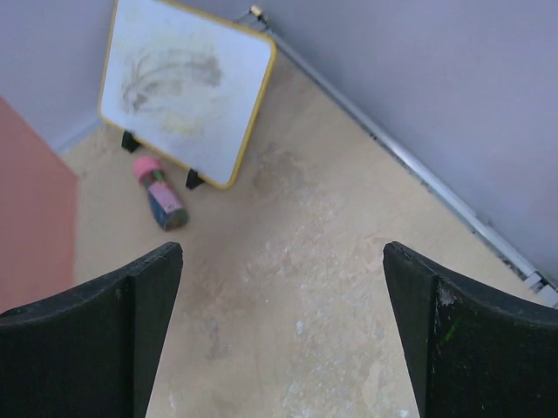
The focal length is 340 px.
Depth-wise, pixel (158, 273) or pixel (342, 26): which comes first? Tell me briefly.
It looks like pixel (158, 273) is nearer.

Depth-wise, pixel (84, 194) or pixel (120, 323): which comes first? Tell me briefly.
It looks like pixel (120, 323) is nearer.

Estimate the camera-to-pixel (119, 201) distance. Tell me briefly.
22in.

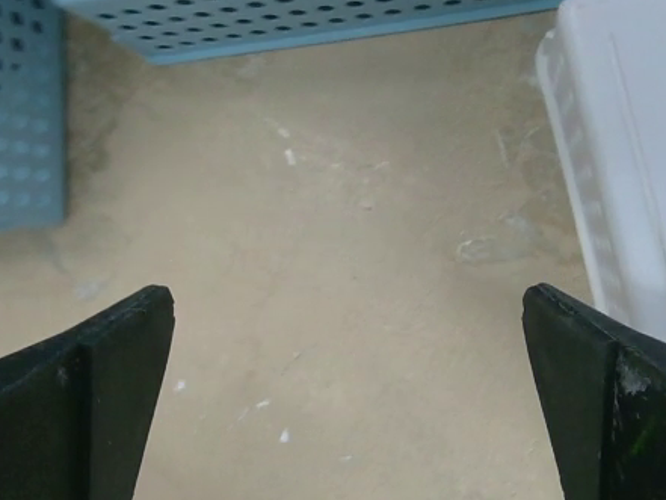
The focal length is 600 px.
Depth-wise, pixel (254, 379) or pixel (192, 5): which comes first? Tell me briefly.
It looks like pixel (192, 5) is nearer.

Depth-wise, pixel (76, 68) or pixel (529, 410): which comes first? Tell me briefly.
It looks like pixel (529, 410) is nearer.

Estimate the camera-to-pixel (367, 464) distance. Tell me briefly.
13in.

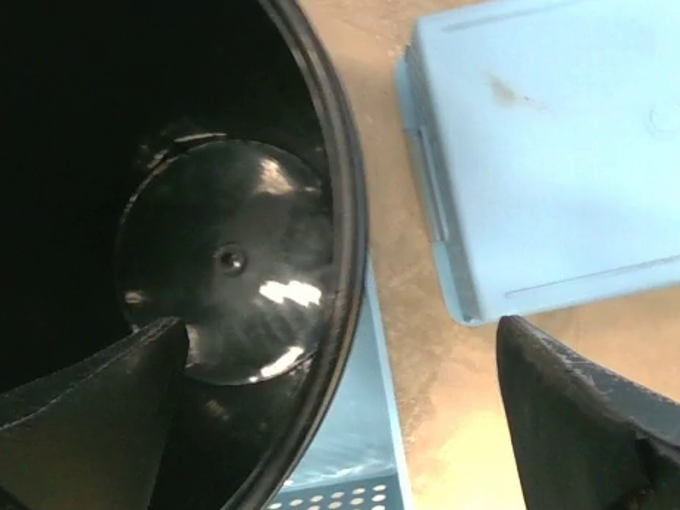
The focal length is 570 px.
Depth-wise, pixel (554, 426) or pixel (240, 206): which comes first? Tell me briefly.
It looks like pixel (554, 426) is nearer.

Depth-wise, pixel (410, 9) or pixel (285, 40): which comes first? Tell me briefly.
It looks like pixel (285, 40) is nearer.

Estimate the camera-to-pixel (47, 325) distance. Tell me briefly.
13in.

